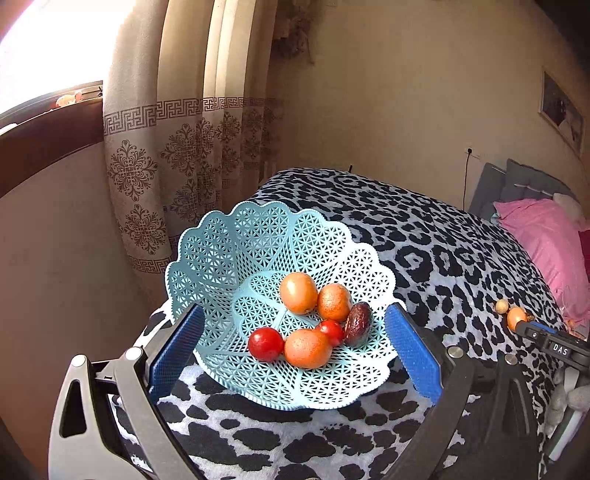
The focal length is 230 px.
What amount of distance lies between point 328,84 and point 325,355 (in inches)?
66.35

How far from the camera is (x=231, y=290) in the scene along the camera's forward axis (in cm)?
22.0

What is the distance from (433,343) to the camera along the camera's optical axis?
2.79 inches

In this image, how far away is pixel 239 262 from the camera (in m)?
0.24

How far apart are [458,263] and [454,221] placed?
0.20 m

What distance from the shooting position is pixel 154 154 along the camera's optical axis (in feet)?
1.36

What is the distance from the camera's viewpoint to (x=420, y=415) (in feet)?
0.45

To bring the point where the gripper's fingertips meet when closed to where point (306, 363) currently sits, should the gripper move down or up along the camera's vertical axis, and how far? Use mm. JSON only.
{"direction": "down", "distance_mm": 60}

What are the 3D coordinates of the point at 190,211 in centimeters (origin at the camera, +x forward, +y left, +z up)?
(63.0, 30.8, 9.2)

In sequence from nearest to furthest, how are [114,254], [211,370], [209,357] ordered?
[211,370] → [209,357] → [114,254]

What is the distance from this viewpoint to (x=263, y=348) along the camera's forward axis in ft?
0.54

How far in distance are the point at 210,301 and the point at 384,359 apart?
6.32 inches

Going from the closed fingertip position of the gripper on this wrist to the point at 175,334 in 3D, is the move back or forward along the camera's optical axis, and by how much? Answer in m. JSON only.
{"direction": "back", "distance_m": 0.049}

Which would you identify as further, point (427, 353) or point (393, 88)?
point (393, 88)

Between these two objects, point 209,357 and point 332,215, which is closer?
point 209,357

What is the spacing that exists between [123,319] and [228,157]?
0.81 metres

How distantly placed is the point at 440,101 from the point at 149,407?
1.93 metres

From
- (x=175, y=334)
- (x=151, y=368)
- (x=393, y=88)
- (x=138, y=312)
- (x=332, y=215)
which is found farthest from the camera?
(x=393, y=88)

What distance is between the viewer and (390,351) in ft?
0.54

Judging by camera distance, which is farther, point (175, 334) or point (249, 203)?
point (249, 203)

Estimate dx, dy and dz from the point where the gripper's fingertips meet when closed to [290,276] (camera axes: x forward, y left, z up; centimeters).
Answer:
(8.7, 0.3, 0.2)

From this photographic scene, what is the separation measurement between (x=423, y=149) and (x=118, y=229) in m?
1.84

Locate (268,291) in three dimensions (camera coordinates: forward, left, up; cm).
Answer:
(23.2, 2.6, -5.1)

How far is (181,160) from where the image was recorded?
53.6 centimetres

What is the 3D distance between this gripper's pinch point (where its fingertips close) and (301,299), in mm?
76

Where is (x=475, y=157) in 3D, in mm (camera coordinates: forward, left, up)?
(1290, -1466, 683)

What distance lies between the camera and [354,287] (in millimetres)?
248
